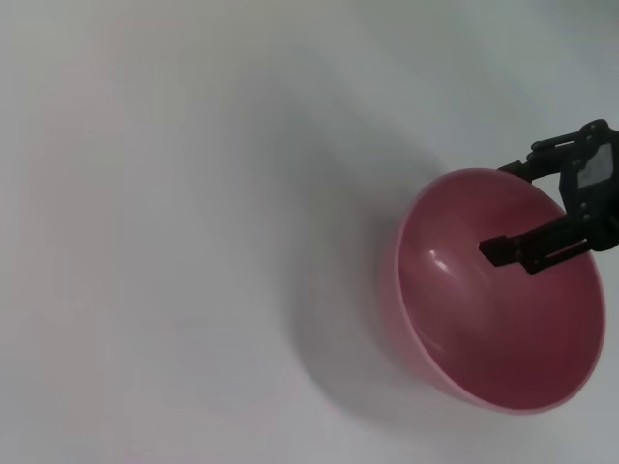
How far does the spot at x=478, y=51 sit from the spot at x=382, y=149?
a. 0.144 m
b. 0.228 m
a
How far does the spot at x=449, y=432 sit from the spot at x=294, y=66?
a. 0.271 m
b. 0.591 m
a
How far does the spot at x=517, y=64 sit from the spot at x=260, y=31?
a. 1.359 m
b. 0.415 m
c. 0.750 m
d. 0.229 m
d
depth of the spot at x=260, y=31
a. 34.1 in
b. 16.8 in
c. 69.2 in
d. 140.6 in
b
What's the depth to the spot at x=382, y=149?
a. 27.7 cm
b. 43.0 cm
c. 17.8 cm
b
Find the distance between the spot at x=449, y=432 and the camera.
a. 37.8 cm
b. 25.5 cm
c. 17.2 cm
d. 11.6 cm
a
